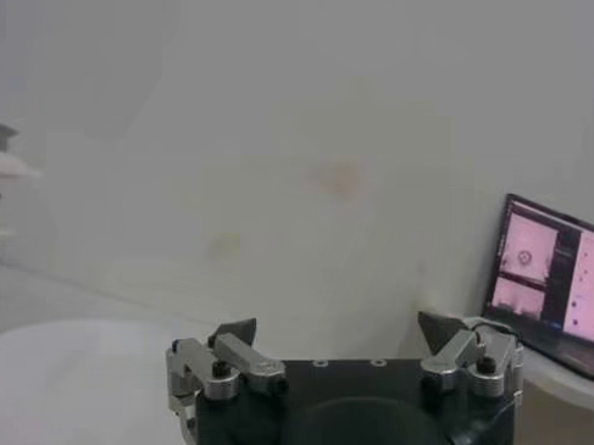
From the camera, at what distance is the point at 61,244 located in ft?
2.268

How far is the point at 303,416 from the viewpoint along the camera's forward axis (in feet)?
0.436

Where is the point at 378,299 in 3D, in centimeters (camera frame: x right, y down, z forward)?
(15.7, 14.7, 75.7)

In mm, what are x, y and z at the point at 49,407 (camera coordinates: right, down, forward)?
(-214, 161, 355)

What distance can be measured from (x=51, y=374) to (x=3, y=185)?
1.373 feet

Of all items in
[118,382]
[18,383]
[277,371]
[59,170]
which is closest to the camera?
[277,371]

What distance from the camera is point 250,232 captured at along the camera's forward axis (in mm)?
726

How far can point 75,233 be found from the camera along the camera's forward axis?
0.693m

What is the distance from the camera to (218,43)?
2.328ft

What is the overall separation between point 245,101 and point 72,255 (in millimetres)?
393

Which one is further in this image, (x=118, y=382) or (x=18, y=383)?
(x=118, y=382)

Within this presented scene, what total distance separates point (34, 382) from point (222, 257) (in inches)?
14.51

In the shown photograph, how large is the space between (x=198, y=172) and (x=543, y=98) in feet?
2.275

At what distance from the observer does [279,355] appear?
2.423 feet

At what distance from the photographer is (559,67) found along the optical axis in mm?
785

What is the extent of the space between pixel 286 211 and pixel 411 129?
283mm

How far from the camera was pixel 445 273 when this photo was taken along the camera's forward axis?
30.33 inches

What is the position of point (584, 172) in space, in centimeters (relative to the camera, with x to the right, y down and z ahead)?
(60.4, -10.5, 80.3)

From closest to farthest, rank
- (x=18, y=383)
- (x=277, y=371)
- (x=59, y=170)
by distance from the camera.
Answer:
(x=277, y=371) → (x=18, y=383) → (x=59, y=170)

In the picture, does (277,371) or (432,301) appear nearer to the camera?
(277,371)

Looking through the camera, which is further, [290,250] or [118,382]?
[290,250]

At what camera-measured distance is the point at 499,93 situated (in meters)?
0.770

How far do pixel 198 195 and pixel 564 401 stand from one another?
614 mm
